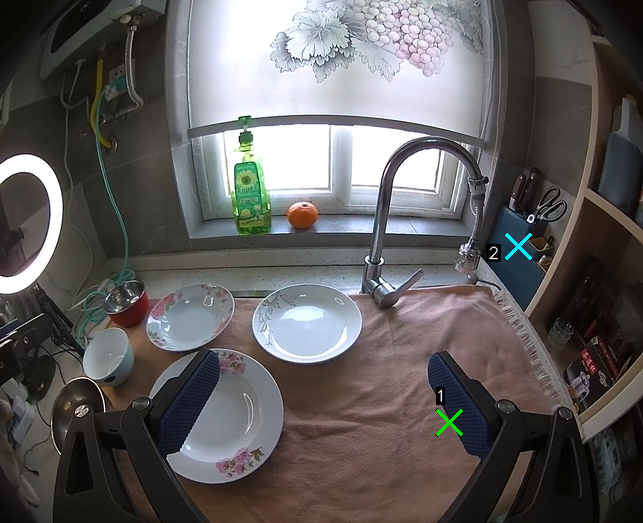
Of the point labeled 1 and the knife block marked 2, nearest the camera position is the point labeled 1.
